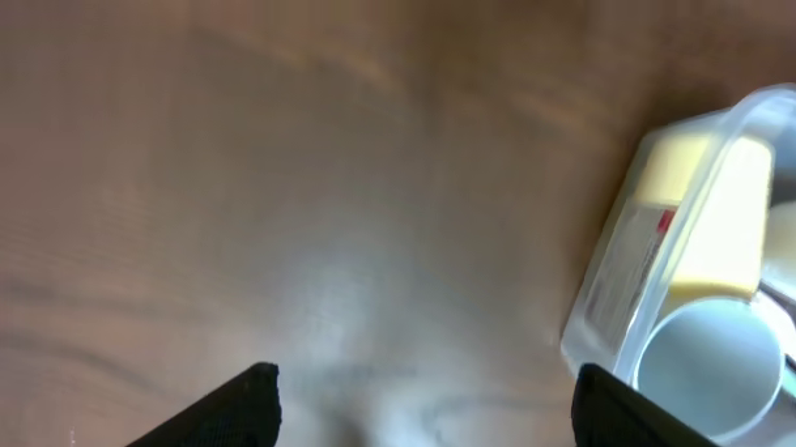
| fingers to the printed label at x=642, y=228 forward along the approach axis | 13.6 cm |
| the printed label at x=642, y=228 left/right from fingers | 12.0 cm right |
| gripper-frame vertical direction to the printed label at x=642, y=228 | down |
